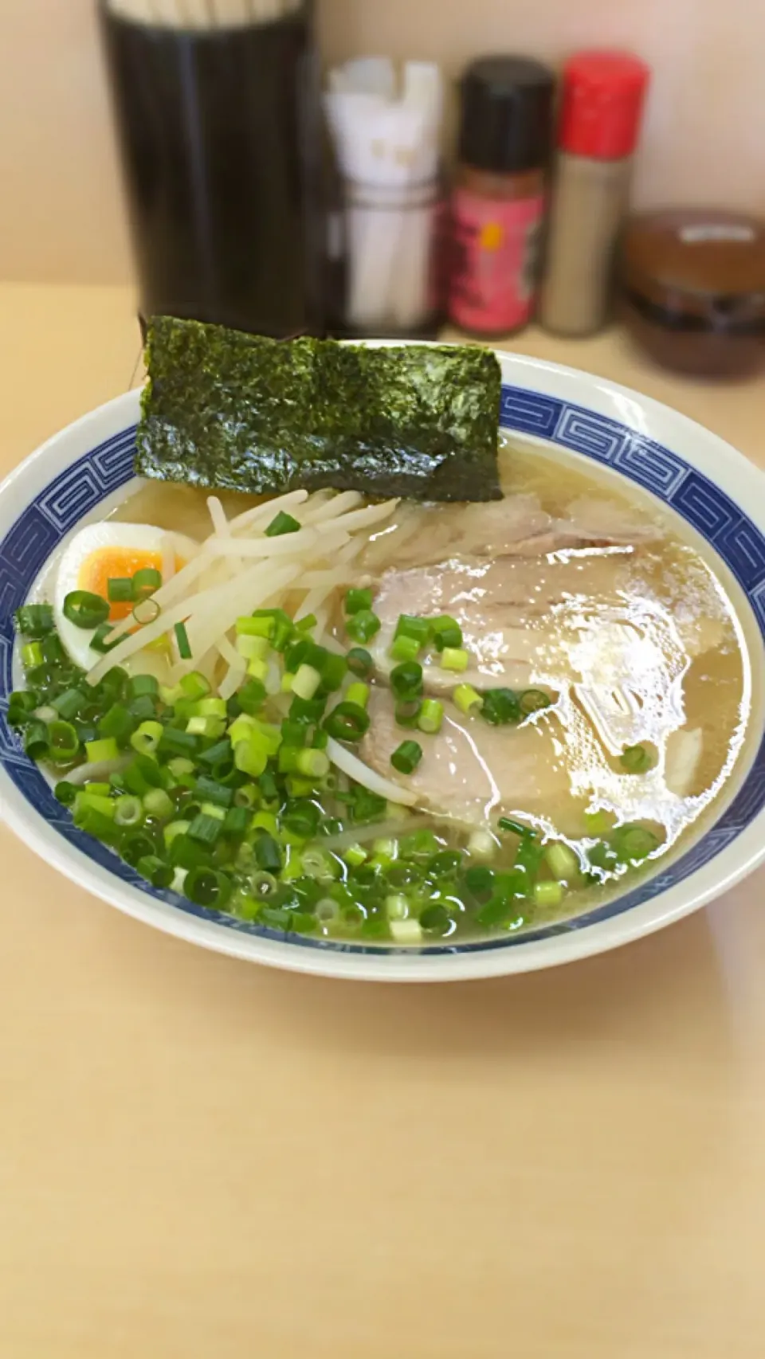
Who is nearer to the camera, the halved boiled egg or the red cap near (602, 103)? Answer: the halved boiled egg
Would a ruler show the red cap near (602, 103) as wider than 65 mm? (Y/N) Answer: N
How wide is the black cap near (506, 115), for grasping purposes, in millimetres? Answer: 41 mm
What's the range from the camera to the black cap near (506, 115), in millimetres? Answer: 498 mm
Roughly how far is the halved boiled egg near (107, 565) from the red cap near (602, 103) in the actual scene, in millimetres? Answer: 244 mm
How long is the red-capped shaker near (591, 186), measured along its longest visible side, in millimetres? Answer: 104 mm
